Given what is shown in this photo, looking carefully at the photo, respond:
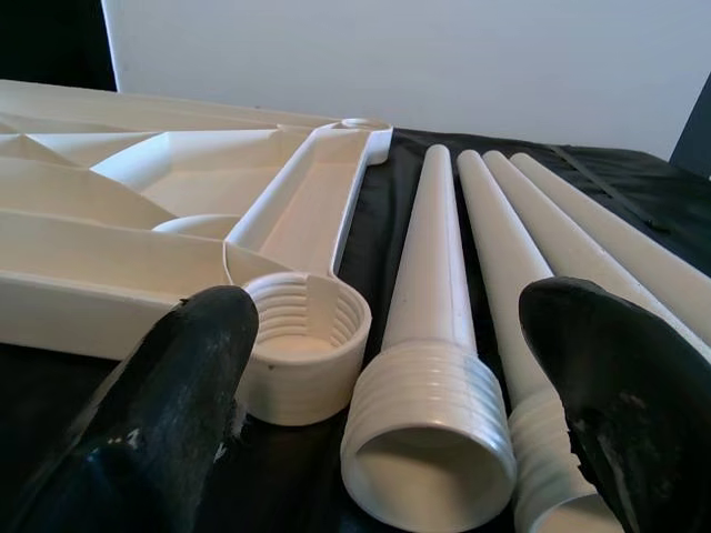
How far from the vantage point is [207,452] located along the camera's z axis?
0.236ft

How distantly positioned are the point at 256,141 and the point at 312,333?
243mm

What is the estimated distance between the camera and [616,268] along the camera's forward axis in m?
0.236

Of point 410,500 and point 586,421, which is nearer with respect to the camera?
point 586,421

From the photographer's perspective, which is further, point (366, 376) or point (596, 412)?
point (366, 376)

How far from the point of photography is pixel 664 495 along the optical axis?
0.060 metres

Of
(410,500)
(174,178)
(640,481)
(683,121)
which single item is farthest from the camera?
(683,121)

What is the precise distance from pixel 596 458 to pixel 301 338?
115 mm

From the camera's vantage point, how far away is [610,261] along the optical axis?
0.802 ft

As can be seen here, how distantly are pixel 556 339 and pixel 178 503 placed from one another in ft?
0.237

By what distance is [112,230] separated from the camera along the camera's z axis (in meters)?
0.167

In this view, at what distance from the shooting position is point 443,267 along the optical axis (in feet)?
0.675

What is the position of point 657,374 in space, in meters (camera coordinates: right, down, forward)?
(0.042, 0.016, 0.062)

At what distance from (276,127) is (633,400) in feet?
1.199

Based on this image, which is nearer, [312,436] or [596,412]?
[596,412]

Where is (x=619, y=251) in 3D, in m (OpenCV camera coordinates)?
(0.156, -0.006, 0.267)

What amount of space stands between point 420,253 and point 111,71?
601 millimetres

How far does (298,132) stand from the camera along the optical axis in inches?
15.30

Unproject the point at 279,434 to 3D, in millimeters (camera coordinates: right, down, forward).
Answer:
(-27, 58, 149)

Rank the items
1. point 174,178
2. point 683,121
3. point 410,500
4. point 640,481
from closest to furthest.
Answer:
point 640,481 < point 410,500 < point 174,178 < point 683,121

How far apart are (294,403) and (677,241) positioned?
36.8cm

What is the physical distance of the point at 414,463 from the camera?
132 millimetres

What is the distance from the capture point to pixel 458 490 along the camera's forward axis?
0.126 m
